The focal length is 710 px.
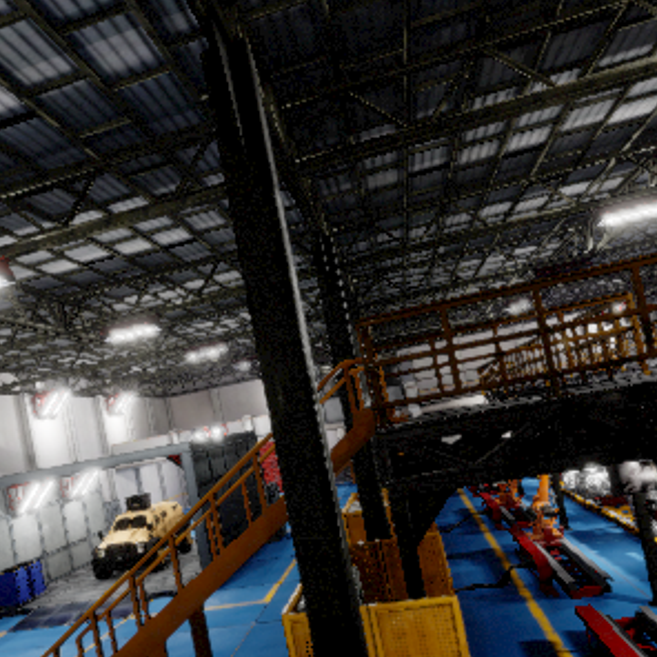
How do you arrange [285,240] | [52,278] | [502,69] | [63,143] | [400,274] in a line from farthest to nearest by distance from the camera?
[400,274] > [52,278] > [502,69] > [63,143] > [285,240]

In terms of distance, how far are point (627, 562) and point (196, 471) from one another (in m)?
11.4

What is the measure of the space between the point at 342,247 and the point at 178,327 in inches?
390

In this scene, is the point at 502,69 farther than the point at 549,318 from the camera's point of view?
No

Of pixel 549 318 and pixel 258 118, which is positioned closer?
pixel 258 118

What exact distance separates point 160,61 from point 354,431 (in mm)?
5457

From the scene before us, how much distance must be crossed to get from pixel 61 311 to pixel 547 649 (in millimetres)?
14220

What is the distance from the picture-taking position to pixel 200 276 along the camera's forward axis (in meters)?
20.6

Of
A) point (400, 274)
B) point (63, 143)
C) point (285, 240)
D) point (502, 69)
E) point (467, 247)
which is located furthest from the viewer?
point (400, 274)

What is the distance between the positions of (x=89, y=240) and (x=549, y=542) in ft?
43.4

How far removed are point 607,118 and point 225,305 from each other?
14.2 metres

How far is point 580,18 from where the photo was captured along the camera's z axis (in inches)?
421

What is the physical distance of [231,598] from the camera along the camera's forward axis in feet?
61.9

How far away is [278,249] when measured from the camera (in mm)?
6602

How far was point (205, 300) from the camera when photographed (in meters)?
18.6

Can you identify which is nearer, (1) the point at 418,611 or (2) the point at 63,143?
(1) the point at 418,611

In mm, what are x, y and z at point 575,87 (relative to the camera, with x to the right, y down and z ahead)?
(3105, -3063, 10545)

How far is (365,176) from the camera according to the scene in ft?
50.7

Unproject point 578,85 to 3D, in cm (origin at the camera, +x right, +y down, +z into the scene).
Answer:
(313, -309, 1054)

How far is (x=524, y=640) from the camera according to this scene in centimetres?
1263

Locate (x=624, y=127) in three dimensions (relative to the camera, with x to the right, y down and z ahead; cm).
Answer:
(583, -395, 1650)

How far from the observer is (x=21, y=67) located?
8.33 m

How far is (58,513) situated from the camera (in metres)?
26.5
